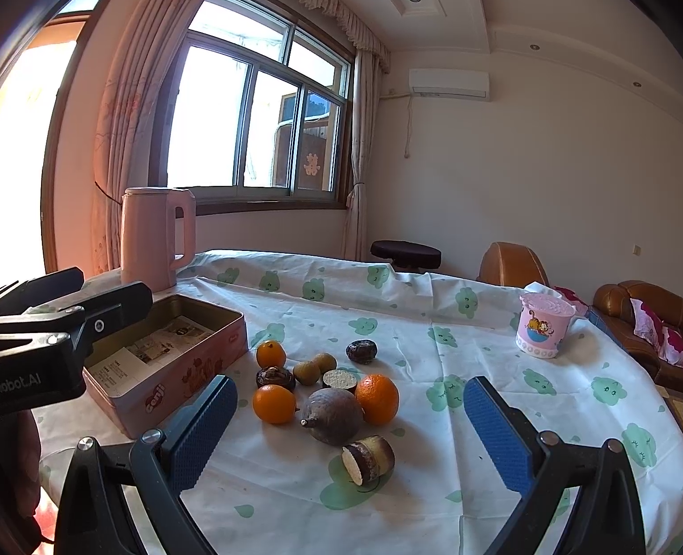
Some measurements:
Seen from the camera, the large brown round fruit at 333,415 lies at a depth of 187 mm.
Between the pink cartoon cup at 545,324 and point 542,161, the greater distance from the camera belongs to point 542,161.
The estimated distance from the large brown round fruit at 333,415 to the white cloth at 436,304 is 335 mm.
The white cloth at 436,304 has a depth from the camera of 467 mm.
